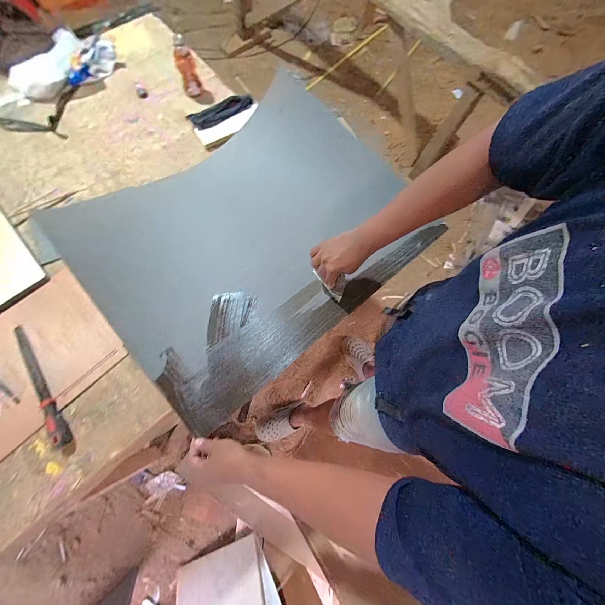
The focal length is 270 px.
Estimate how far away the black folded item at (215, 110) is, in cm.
80.6
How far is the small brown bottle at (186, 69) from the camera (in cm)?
79.8
